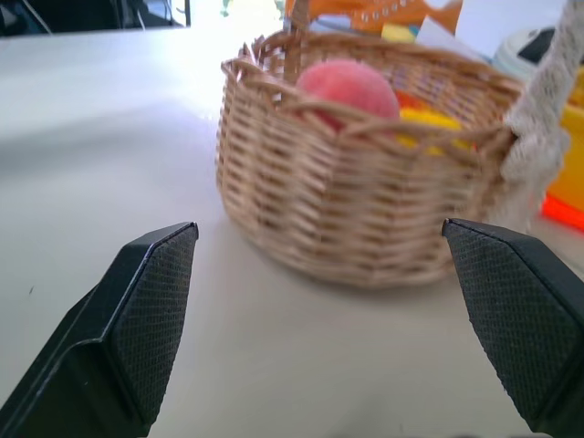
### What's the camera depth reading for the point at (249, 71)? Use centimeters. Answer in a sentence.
In camera coordinates, the point at (249, 71) has a depth of 19.2 centimeters.

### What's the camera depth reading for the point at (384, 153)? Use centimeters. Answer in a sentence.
In camera coordinates, the point at (384, 153) has a depth of 16.4 centimeters.

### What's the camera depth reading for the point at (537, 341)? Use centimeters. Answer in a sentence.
In camera coordinates, the point at (537, 341) has a depth of 6.6 centimeters.

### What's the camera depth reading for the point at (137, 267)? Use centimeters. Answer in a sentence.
In camera coordinates, the point at (137, 267) has a depth of 6.9 centimeters.

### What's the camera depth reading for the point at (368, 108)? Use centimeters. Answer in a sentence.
In camera coordinates, the point at (368, 108) has a depth of 20.0 centimeters.

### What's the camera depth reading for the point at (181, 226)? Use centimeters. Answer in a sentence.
In camera coordinates, the point at (181, 226) has a depth of 9.5 centimeters.

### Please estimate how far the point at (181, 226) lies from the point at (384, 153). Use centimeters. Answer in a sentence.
Going straight from the point at (181, 226) to the point at (384, 153) covers 10.5 centimeters.

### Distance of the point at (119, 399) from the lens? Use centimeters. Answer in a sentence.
The picture puts the point at (119, 399) at a depth of 6.2 centimeters.

